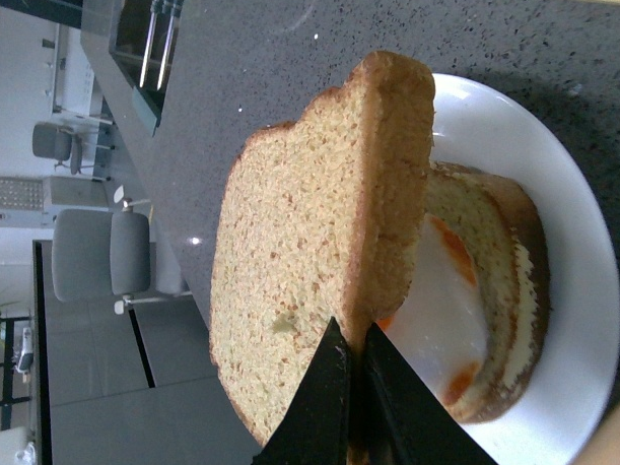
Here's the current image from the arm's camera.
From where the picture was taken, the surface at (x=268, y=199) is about 148 mm away.
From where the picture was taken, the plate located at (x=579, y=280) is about 134 mm away.
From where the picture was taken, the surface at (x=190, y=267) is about 510 mm away.
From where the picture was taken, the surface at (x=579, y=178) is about 130 mm away.
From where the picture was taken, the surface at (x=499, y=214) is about 133 mm away.
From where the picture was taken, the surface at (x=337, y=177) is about 99 mm away.
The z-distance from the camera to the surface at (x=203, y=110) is 490 mm.
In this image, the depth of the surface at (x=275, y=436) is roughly 63 mm.
